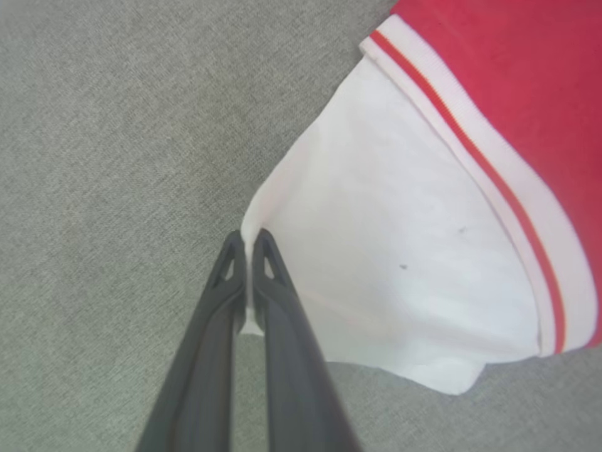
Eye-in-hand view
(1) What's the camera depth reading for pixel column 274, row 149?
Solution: approx. 13.3 cm
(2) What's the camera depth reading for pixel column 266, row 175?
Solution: approx. 13.3 cm
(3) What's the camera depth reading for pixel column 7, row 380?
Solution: approx. 13.3 cm
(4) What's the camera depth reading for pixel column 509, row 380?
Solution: approx. 14.7 cm
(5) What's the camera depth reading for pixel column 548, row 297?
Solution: approx. 13.6 cm
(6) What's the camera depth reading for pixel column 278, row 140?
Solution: approx. 13.3 cm
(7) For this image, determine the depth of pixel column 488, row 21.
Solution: approx. 13.4 cm
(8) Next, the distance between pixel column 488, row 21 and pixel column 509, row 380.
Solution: approx. 15.9 cm
